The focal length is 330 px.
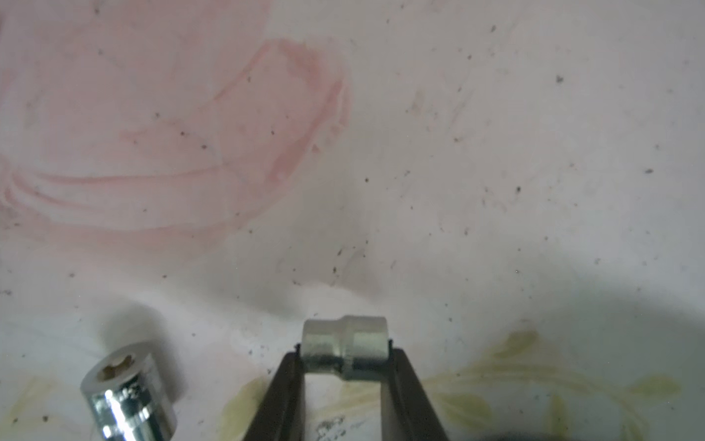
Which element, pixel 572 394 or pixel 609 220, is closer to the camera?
pixel 609 220

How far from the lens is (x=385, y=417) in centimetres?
9.6

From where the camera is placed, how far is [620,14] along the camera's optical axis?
0.104m

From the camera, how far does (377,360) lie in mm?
89

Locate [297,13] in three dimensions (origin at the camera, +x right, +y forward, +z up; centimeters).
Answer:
(-1.5, 8.7, 5.4)

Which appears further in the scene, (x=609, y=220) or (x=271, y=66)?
(x=609, y=220)

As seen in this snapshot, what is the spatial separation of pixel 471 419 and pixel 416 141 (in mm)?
107

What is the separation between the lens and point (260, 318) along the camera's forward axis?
0.367ft

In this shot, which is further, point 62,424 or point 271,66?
point 62,424

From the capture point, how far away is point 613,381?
0.493 ft

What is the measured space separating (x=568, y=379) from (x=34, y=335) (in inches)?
7.48

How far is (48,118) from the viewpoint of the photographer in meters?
0.084

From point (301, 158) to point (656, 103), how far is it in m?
0.125

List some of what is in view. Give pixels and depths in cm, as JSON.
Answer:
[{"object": "counter", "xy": [543, 151], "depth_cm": 11.3}, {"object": "socket", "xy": [345, 340], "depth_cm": 8.9}]

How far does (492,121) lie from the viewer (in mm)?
107

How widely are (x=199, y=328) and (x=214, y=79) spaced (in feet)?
0.237

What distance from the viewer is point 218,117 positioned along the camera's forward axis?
0.299 feet

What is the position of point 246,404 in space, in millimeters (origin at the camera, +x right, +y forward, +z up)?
(-36, 121, -58)
